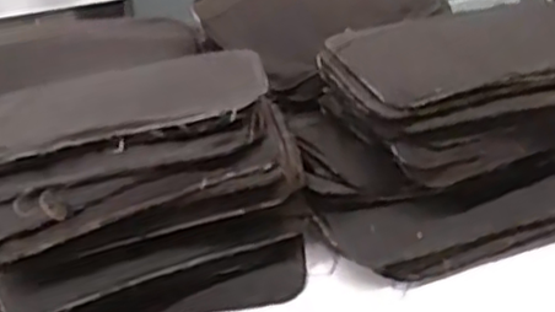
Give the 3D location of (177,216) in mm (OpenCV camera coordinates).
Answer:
(-60, 37, 500)

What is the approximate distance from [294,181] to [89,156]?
0.130 meters

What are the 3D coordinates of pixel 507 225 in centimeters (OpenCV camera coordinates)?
(15.5, 4.7, 53.7)

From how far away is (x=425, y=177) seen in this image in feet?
1.796

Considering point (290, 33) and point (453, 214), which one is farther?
point (290, 33)

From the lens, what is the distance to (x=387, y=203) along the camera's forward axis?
0.551 meters

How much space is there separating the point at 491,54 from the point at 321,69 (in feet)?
0.429

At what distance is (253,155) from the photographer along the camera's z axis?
1.687 feet

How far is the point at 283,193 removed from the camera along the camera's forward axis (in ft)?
1.689

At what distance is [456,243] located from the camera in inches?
20.52

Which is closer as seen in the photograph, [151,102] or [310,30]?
[151,102]

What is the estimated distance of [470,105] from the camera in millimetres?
548

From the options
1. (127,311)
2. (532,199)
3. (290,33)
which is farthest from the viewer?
(290,33)

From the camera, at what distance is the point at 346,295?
1.679ft

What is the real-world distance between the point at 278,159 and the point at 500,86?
16.3 centimetres

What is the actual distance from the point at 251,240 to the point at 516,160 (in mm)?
194

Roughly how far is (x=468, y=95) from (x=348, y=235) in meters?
0.127

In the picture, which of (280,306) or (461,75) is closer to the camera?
(280,306)

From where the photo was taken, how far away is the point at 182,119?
511 mm

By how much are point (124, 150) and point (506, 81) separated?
0.259 m

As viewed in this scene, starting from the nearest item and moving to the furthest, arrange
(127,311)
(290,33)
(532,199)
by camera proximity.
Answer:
(127,311)
(532,199)
(290,33)

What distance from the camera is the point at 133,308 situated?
50.1 centimetres

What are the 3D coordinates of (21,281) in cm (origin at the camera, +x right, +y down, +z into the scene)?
(-14.9, 7.4, 48.9)
